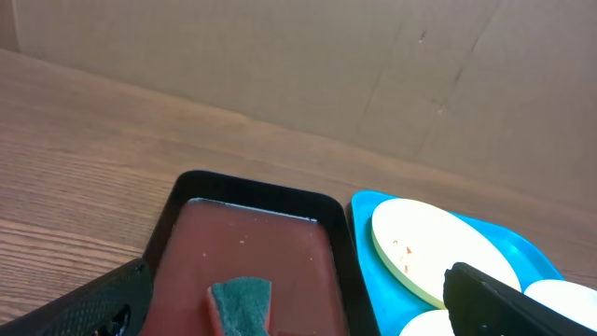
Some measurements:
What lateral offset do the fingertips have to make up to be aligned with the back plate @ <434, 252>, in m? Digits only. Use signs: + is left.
-0.175
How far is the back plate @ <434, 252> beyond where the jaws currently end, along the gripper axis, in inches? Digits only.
9.2
